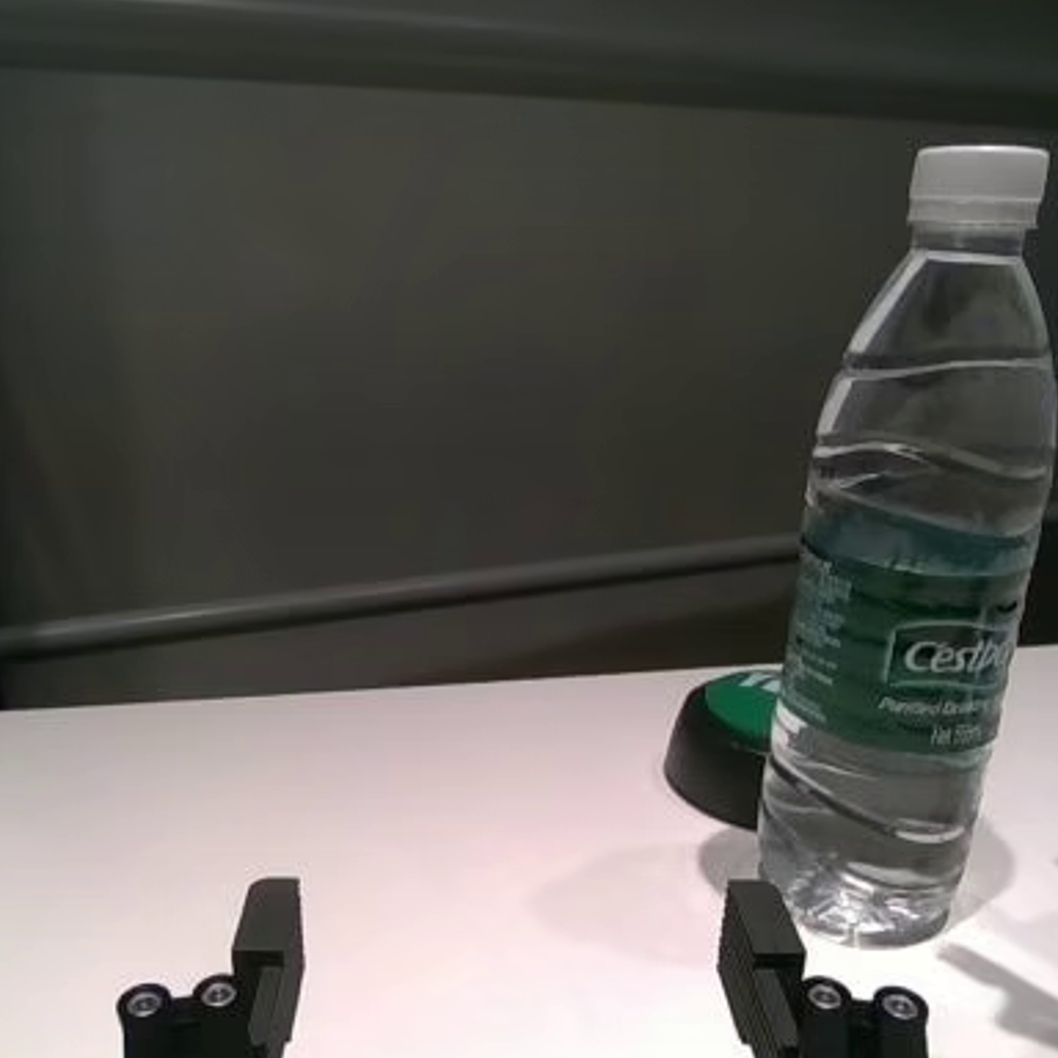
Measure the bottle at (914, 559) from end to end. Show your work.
Real size: about 21.6 cm
Endpoints: (843, 940), (992, 146)
Size in the image = sqrt((992 - 843)^2 + (940 - 146)^2) = 808 px
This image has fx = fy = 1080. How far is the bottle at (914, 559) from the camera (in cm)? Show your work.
Depth = focal length * real size / size in the image = 1080 * 21.6 / 808 = 28.9 cm
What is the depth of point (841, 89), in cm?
72.7
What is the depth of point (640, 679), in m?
0.50
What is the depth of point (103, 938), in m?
0.32
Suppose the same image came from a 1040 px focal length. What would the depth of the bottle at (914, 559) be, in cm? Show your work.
Depth = focal length * real size / size in the image = 1040 * 21.6 / 808 = 27.8 cm
